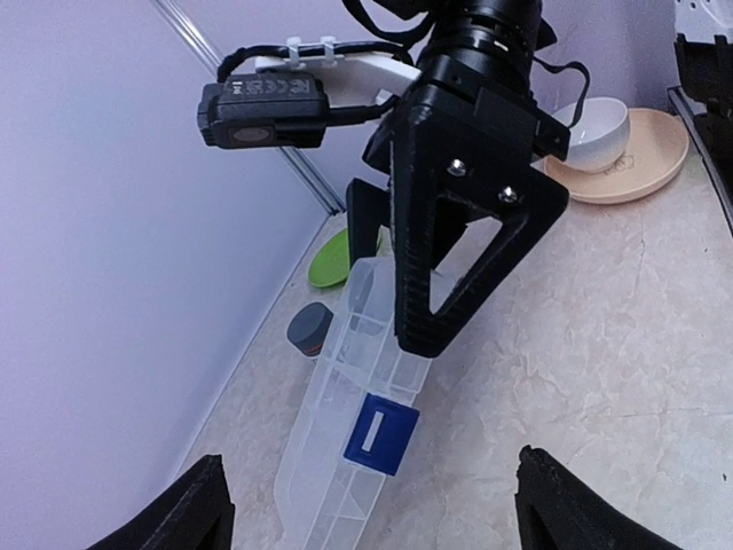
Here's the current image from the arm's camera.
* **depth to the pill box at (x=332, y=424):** 6.6 inches
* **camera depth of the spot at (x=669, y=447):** 8.3 inches
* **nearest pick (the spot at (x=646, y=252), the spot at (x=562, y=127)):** the spot at (x=562, y=127)
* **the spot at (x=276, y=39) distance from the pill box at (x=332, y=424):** 28.8 inches
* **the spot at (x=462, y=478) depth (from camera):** 11.9 inches
